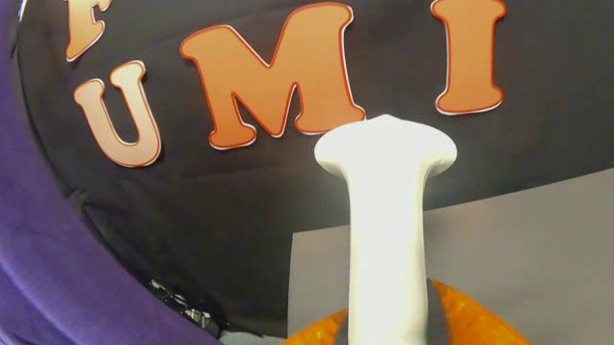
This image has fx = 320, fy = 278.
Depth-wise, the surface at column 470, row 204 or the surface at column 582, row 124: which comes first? the surface at column 470, row 204
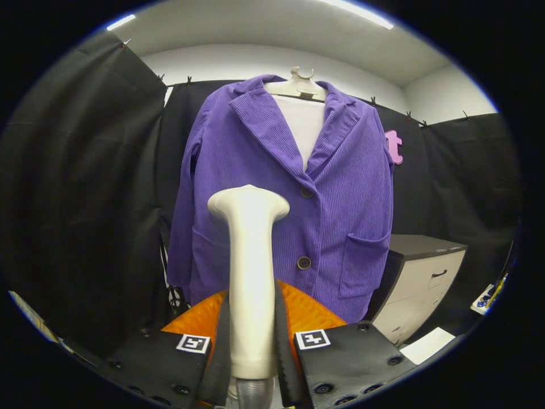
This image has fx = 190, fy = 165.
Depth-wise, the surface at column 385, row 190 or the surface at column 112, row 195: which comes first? the surface at column 385, row 190
